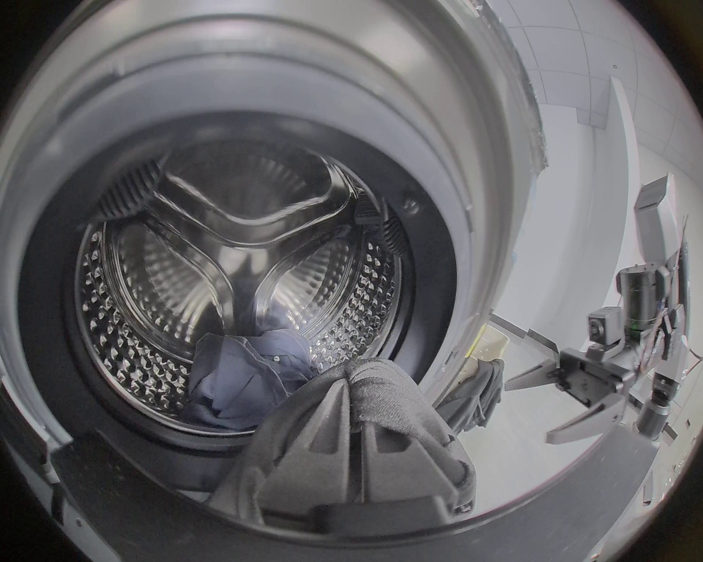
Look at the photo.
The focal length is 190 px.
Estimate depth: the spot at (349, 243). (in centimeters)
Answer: 41.7
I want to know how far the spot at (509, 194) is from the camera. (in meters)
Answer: 0.122
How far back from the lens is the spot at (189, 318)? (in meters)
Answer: 0.290
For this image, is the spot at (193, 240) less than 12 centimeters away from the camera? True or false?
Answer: false
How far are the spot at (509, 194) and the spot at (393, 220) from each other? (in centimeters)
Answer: 10.7
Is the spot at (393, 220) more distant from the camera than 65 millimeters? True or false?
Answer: true
